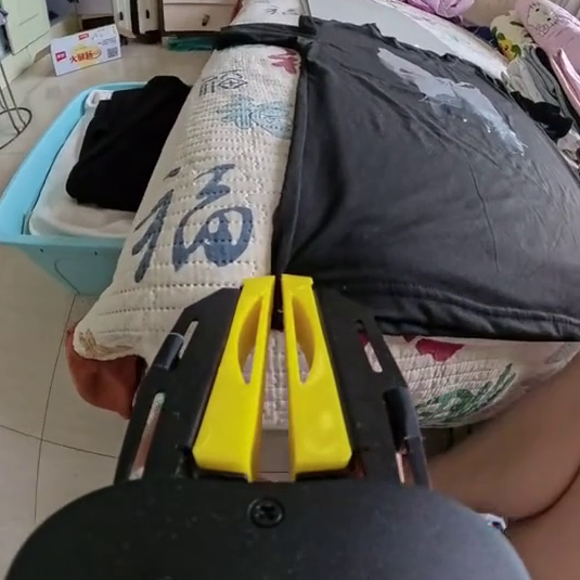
(1) Distance of point (124, 227) from the lens?
A) 11 centimetres
B) 49 centimetres
C) 24 centimetres
Solution: B)
(2) In this picture, how far from the camera is point (387, 230)?
A) 80 centimetres
B) 22 centimetres
C) 42 centimetres
D) 153 centimetres
Solution: B)
(3) What's the z-distance of point (355, 93) from the camera?
A) 33 centimetres
B) 53 centimetres
Solution: A)
(4) Distance, point (512, 246) to point (124, 227)?
A) 108 centimetres
B) 16 centimetres
C) 30 centimetres
D) 57 centimetres
Solution: D)
(5) Is point (285, 532) less than 3.4 centimetres from the camera?
A) Yes
B) No
Solution: B)
(6) Am I right that point (421, 319) is closer to the camera than point (298, 51), or not?
A) No
B) Yes
Solution: B)
